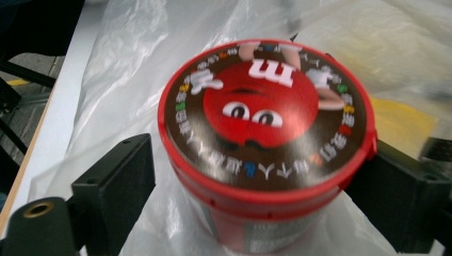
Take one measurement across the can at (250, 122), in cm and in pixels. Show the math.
Actual size: about 6.4 cm
Opposite edges: (188, 61), (329, 201)
Size in pixels = sqrt((329 - 188)^2 + (201 - 61)^2) = 199 px
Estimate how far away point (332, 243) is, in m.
0.111
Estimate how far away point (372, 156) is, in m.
0.073
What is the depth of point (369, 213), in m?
0.077
